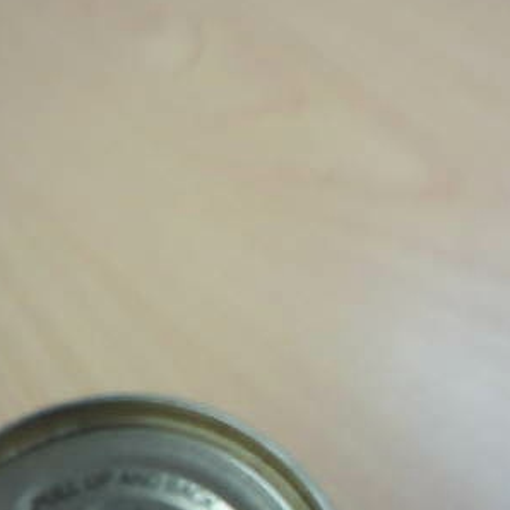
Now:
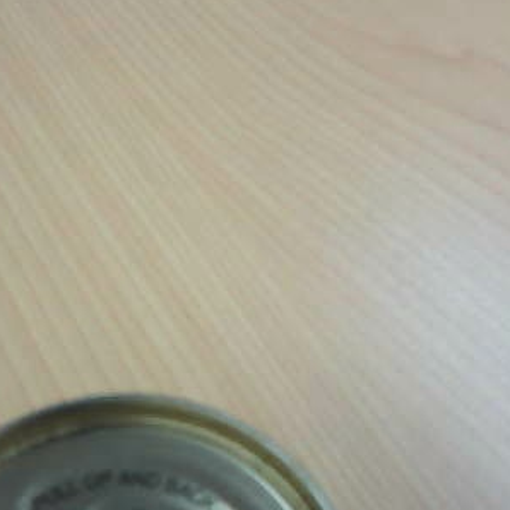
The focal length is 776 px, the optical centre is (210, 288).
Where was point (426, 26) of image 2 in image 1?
[300, 150]
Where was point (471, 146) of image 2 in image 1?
[336, 243]
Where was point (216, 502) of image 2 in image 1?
moved
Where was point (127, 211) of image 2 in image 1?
[54, 324]
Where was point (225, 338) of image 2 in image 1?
hidden
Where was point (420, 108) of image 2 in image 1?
[294, 217]
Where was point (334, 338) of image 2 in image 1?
hidden
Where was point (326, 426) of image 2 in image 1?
hidden
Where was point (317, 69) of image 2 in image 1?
[211, 193]
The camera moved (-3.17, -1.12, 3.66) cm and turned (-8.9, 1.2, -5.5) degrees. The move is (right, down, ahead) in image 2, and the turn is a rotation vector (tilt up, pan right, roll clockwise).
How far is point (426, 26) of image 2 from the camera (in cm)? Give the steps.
Same point in image 1: (300, 150)
Lens distortion: small
Without the rotation = (300, 150) rotated by (8.9, -1.2, 5.5) degrees = (306, 31)
Shift in x = 306 - 426 = -120 px
Pixels from centre = 306 - 210 = 96 px
Depth = (focal length · move right - pixels from centre · move ahead) / shift = (776 · (-3.17) - 96 · 3.66) / (-120) = (-2459.92 - 351.36) / (-120) = -2811.28 / (-120) = 23.4 cm
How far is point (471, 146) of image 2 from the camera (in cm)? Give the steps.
Same point in image 1: (336, 243)
Lens distortion: small
Without the rotation = (336, 243) rotated by (8.9, -1.2, 5.5) degrees = (331, 132)
Shift in x = 331 - 471 = -140 px
Pixels from centre = 331 - 210 = 121 px
Depth = (focal length · move right - pixels from centre · move ahead) / shift = (776 · (-3.17) - 121 · 3.66) / (-140) = (-2459.92 - 442.86) / (-140) = -2902.78 / (-140) = 20.7 cm
